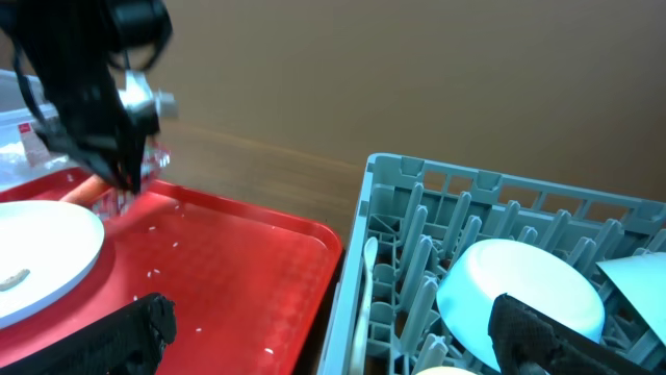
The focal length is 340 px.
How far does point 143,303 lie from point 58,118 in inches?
13.03

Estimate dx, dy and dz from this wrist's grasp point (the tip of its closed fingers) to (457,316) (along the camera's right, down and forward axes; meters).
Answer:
(0.097, 0.063, 0.160)

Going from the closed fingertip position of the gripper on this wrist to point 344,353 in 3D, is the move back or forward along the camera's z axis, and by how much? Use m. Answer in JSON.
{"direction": "forward", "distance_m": 0.080}

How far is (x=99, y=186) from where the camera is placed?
0.422 meters

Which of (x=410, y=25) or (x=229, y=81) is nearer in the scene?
(x=410, y=25)

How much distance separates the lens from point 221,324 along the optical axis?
0.291m

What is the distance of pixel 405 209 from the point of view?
43.3 centimetres

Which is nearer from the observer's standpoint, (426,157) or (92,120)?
(92,120)

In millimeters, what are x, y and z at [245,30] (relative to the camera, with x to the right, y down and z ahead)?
(-152, -278, 601)

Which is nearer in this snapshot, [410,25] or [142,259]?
[142,259]

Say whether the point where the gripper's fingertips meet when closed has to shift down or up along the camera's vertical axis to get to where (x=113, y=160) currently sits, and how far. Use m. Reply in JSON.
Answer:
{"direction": "up", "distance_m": 0.060}

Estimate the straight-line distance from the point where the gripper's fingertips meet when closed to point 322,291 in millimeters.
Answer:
246

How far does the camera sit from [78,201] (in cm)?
40.2

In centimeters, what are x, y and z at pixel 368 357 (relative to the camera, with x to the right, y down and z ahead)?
(3.2, 14.2, 27.8)

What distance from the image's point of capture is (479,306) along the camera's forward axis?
240mm

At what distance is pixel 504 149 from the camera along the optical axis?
0.554 meters

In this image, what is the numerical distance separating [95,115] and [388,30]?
423mm

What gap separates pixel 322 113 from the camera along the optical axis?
62.3cm

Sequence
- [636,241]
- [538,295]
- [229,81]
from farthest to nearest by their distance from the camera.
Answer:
[229,81] → [636,241] → [538,295]

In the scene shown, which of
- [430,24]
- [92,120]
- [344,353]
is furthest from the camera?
[430,24]

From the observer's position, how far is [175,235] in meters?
0.387

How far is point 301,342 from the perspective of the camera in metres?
0.276

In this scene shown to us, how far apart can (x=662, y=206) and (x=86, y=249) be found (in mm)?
627

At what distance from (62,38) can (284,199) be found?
0.998 ft

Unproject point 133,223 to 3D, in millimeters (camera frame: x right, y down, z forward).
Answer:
(-233, 44, 398)

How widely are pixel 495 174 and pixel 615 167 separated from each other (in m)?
0.262

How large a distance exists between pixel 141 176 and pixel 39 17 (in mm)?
175
